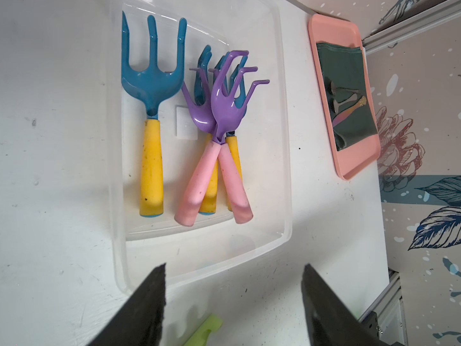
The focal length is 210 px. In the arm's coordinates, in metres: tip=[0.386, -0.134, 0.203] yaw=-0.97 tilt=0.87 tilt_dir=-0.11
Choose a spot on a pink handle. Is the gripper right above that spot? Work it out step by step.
Pink handle: pixel (185, 216)
Going straight down, the gripper lands at: (131, 222)
Gap right in the picture: about 0.052 m
Gap up in the picture: about 0.004 m
Picture right, in the arm's axes = (cos(yaw), sin(yaw)) = (cos(-0.97), sin(-0.97)) = (0.565, -0.825)
Picture up, in the arm's axes = (-sin(yaw), cos(yaw)) = (0.825, 0.565)
Move = gap right * picture right + gap up * picture up = 0.052 * (0.565, -0.825) + 0.004 * (0.825, 0.565) = (0.033, -0.041) m
New position = tip + move = (0.386, -0.134) + (0.033, -0.041) = (0.419, -0.175) m
Length of the move = sqrt(0.033^2 + (-0.041)^2) = 0.053 m
Lined up (within 0.02 m)? 0.053 >= 0.02, so no
